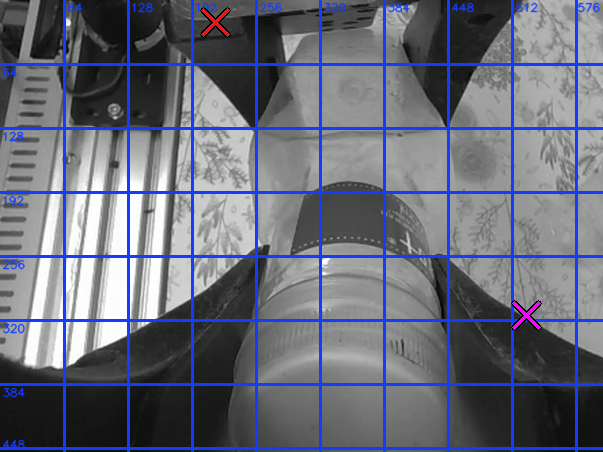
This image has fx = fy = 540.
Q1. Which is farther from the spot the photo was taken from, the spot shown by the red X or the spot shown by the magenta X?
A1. The spot shown by the magenta X.

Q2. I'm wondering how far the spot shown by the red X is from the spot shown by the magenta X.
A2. 37.9 cm.

